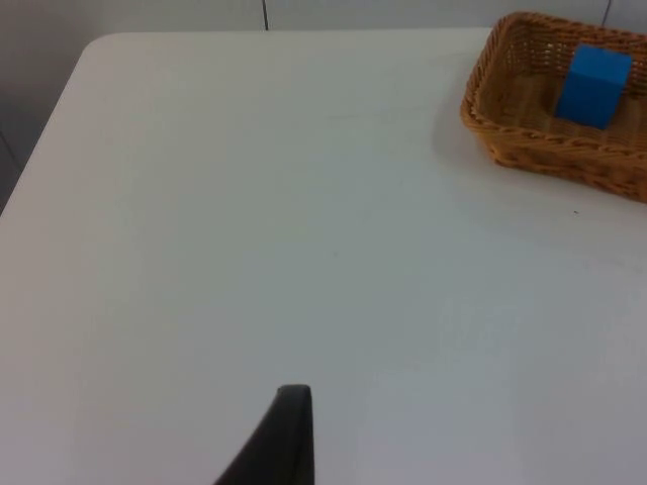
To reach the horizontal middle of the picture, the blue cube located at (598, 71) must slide left.
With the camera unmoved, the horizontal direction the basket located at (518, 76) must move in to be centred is left.
